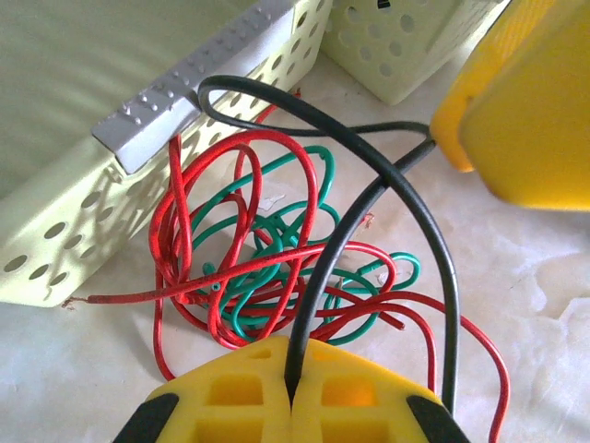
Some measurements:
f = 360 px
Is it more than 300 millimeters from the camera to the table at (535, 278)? no
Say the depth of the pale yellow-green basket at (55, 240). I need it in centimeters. The pale yellow-green basket at (55, 240) sits about 12.1 centimeters away.
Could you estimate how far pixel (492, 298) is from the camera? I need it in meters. 0.186 meters, roughly.
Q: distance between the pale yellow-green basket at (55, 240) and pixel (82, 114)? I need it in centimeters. It comes to 9.7 centimeters.
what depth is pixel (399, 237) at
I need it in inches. That's 7.6 inches.
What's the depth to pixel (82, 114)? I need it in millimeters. About 189 millimeters.
